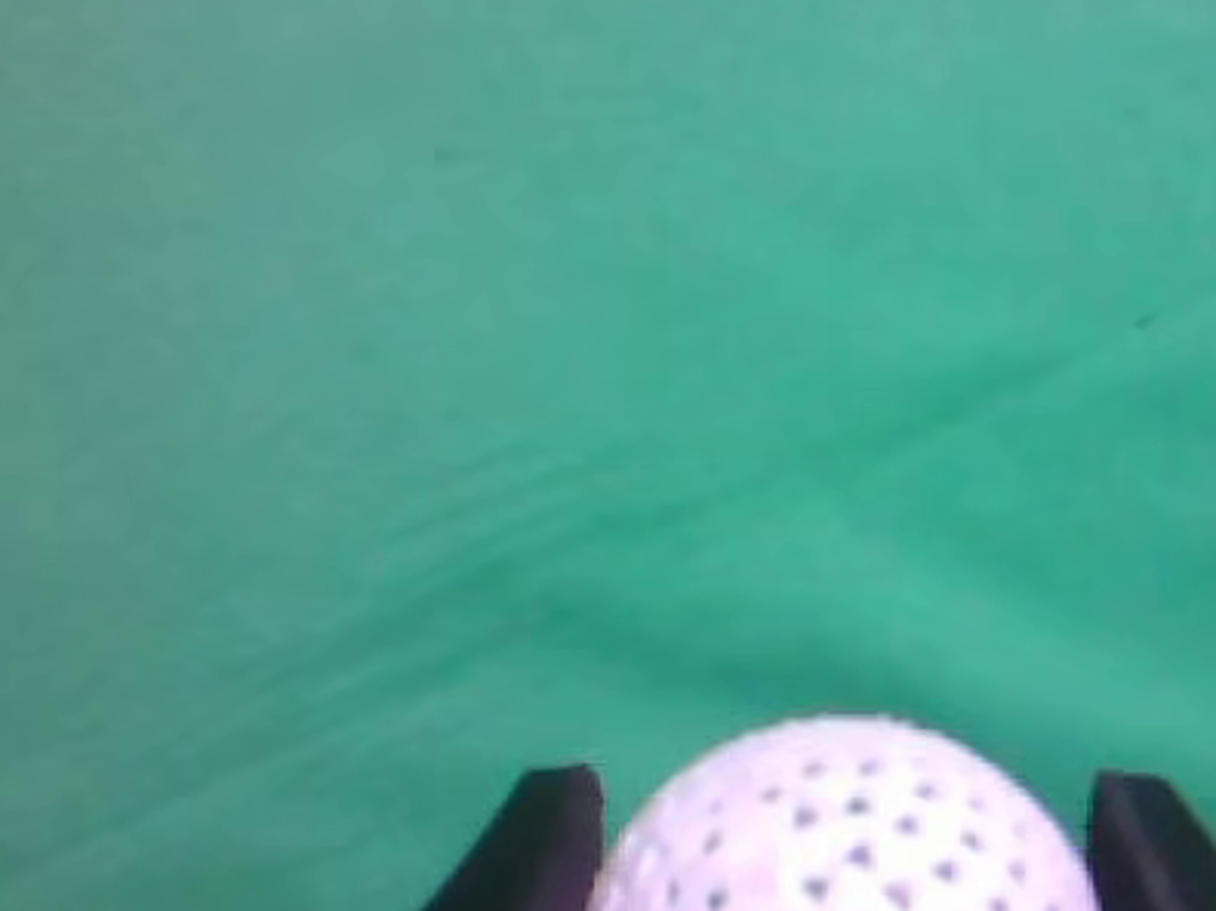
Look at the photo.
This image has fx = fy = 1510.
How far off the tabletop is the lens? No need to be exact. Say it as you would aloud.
nine inches
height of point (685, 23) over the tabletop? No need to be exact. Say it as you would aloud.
zero inches
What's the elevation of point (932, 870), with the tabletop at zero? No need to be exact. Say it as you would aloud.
five inches
